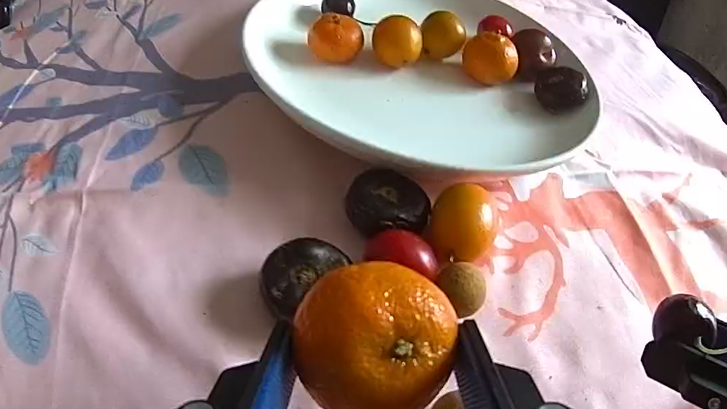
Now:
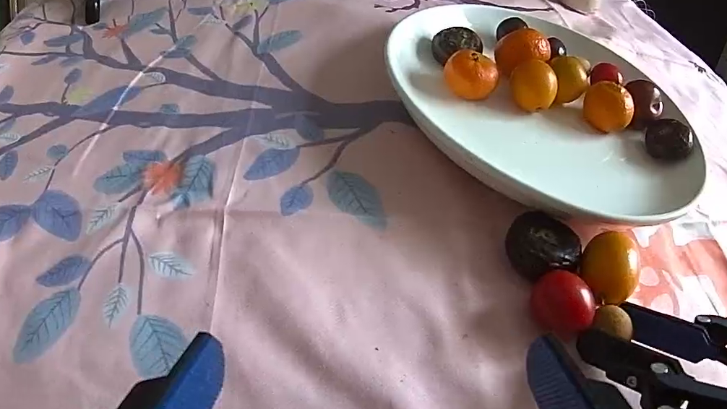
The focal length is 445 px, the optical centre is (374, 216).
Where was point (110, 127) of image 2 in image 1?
[4, 125]
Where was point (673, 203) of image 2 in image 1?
[550, 151]
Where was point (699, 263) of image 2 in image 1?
[593, 216]
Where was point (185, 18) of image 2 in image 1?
[82, 13]
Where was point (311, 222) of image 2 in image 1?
[156, 196]
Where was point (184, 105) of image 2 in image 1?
[66, 97]
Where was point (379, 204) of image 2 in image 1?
[224, 173]
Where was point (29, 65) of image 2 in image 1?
out of view
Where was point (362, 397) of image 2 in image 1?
[186, 360]
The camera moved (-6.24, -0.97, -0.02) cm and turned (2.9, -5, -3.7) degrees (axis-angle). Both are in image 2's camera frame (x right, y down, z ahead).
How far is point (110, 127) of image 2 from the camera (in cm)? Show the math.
Match in image 1: (4, 125)
Lens distortion: too large to triangulate
Depth ≈ 25.5 cm
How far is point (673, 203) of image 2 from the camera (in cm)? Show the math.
Match in image 1: (550, 151)
Lens distortion: too large to triangulate
Depth ≈ 24.3 cm
